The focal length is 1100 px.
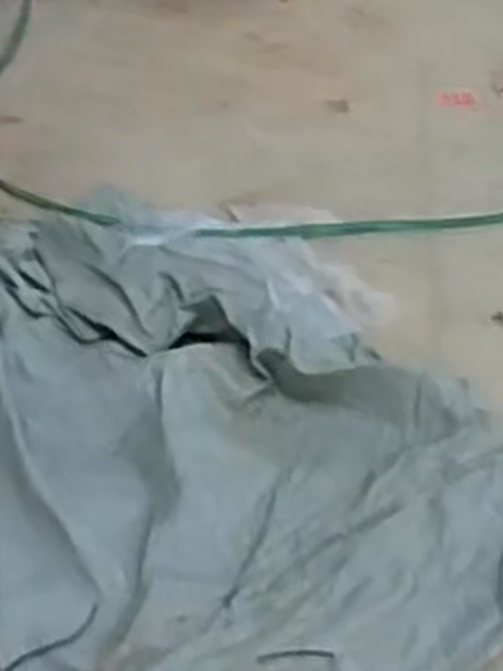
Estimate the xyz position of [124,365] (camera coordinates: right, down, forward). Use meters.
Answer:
(-0.150, 0.034, 1.308)

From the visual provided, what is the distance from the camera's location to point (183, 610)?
1083mm

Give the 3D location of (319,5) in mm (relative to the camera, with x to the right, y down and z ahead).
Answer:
(139, -678, 2216)

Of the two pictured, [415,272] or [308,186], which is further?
[308,186]

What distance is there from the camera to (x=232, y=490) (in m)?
1.20

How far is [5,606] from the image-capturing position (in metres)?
1.10

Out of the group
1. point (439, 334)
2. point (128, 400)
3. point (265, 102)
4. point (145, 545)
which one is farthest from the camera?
point (265, 102)

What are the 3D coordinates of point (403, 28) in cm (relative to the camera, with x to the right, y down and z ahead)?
(29.9, -60.5, 213.0)

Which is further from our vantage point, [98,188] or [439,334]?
[98,188]

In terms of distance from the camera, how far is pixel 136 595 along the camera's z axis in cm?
109.4

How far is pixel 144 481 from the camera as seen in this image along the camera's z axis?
3.865 ft

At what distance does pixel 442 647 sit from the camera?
3.513ft

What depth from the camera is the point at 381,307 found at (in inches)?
55.82

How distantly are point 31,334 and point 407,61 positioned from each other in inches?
38.56

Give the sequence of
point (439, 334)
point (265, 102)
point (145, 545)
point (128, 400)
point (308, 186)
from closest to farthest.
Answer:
point (145, 545), point (128, 400), point (439, 334), point (308, 186), point (265, 102)

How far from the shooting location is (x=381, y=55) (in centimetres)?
201.7

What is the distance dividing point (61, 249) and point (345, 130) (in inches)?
22.28

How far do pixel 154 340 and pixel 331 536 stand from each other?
359 millimetres

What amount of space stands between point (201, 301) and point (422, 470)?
1.144 ft

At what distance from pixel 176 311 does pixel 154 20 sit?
986 millimetres

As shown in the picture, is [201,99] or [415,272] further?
[201,99]

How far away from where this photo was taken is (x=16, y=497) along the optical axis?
118.2cm

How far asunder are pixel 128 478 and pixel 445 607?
348mm
